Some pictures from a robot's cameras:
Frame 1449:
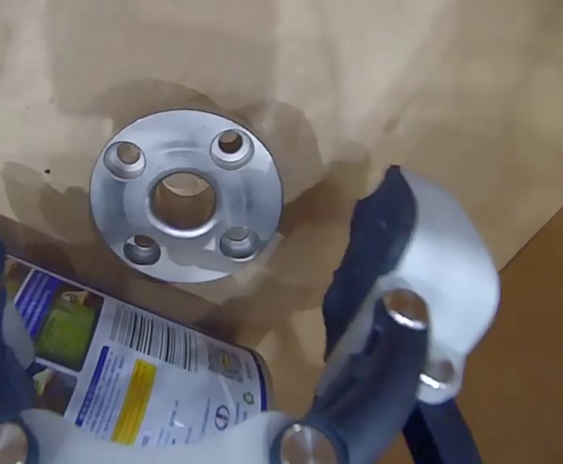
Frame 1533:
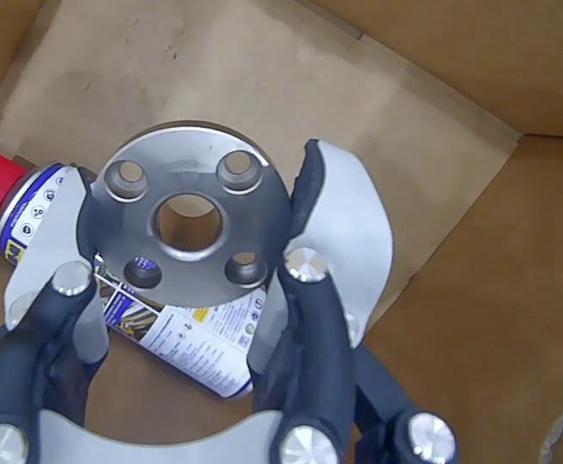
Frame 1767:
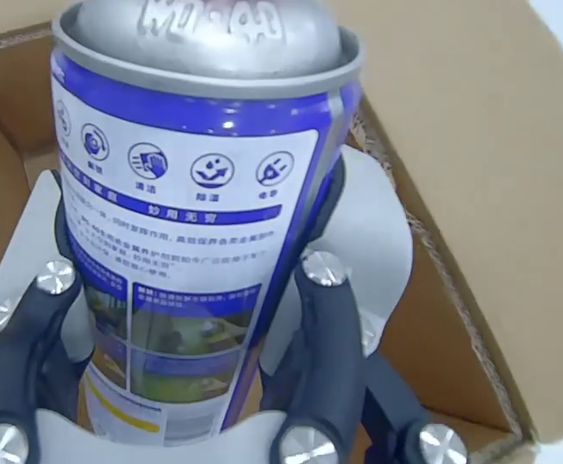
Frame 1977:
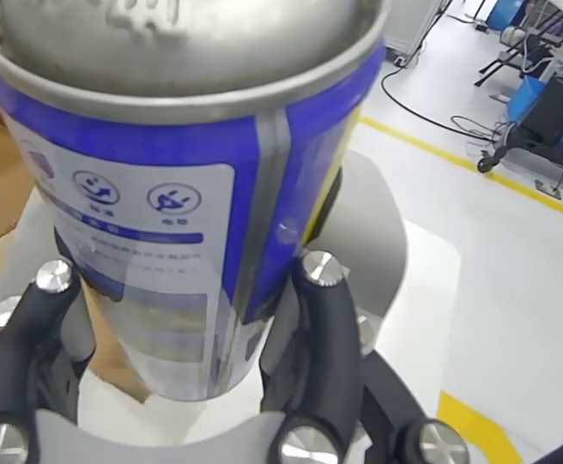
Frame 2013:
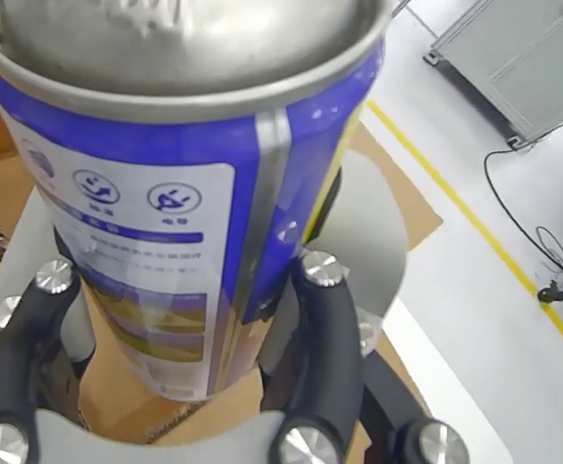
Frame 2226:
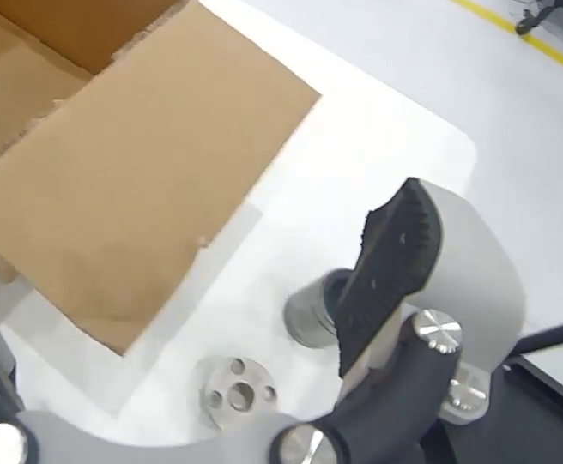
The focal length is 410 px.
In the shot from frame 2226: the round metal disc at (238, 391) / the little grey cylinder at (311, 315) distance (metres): 0.082
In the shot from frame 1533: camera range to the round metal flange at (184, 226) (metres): 0.123
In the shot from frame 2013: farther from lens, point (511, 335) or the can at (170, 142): point (511, 335)
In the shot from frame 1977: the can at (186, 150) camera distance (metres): 0.052
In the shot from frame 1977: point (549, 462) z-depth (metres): 0.631
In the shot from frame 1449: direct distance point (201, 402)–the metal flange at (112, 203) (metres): 0.063
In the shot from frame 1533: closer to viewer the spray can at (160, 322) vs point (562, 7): point (562, 7)
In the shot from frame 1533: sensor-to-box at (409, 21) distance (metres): 0.200
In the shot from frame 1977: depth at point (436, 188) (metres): 2.082
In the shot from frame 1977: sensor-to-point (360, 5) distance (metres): 0.062
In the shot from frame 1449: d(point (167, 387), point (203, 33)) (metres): 0.104
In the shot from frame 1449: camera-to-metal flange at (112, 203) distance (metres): 0.115
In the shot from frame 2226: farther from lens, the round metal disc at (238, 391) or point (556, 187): point (556, 187)
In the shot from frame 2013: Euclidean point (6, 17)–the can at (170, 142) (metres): 0.033
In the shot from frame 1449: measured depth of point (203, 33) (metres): 0.113
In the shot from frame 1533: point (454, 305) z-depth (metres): 0.245
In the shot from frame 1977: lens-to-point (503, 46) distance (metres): 4.585
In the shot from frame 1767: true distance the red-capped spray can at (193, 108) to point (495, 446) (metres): 0.243
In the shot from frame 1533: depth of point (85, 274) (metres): 0.084
